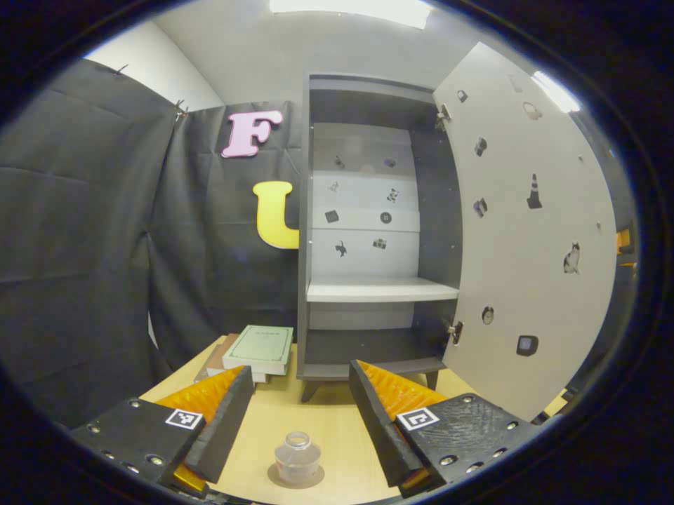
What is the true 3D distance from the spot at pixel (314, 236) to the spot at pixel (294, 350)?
49.7 cm.
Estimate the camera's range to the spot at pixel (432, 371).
44.8 cm.
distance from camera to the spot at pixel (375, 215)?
73.5 cm.
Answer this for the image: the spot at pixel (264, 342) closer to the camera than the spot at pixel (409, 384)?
Nope.
